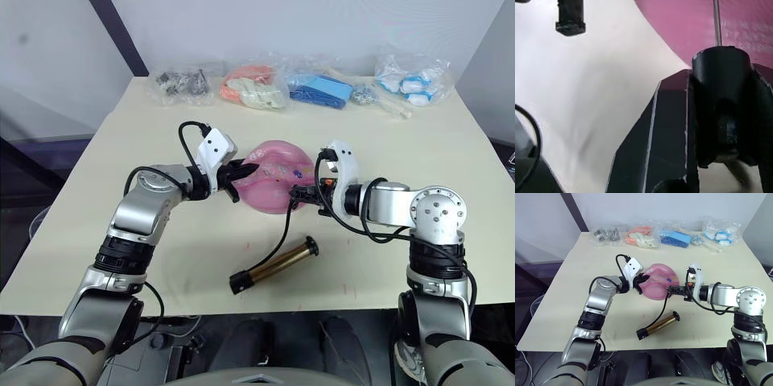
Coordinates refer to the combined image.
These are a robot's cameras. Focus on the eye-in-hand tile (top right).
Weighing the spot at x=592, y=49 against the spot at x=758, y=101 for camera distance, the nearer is the spot at x=758, y=101.
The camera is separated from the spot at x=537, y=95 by 48 centimeters.
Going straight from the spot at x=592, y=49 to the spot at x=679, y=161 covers 36 centimeters.
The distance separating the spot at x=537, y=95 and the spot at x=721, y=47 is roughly 42 centimeters.
